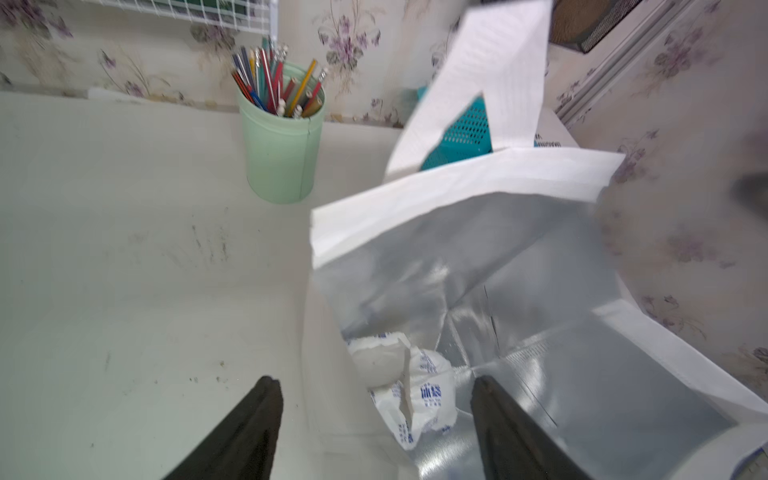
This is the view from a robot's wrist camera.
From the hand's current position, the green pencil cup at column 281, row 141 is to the left.
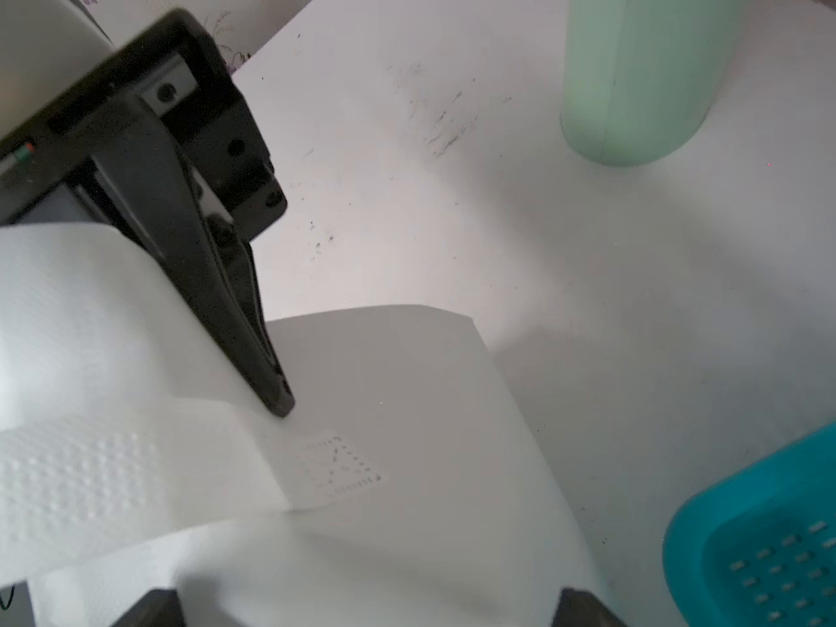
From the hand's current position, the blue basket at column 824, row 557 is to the right.
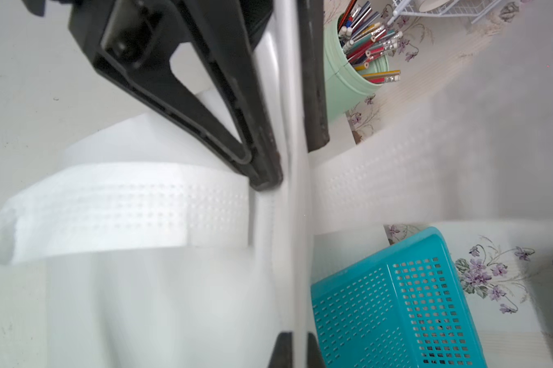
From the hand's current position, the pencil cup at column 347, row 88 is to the right.
